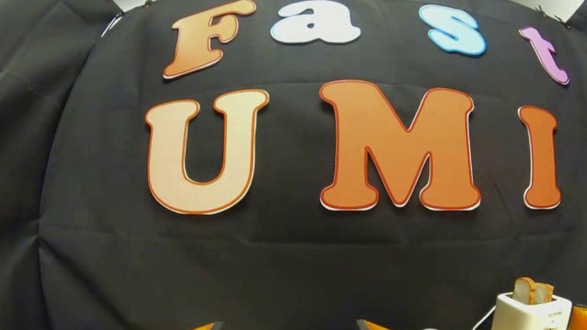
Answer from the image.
> For this image, is the camera closer to point (468,51) or not, when compared with point (467,290)? Return a boolean.
false
> camera to point (462,285) distance pls
In centimeters, please.
49
> What's the camera's distance to point (195,83), in centimeters?
68
> need distance point (468,51) to point (462,285)
In centimeters, please.
73
> Compared with point (438,257), is point (146,118) farther from the camera? Return a boolean.
true
> Depth reading at point (69,159), in centimeters?
61
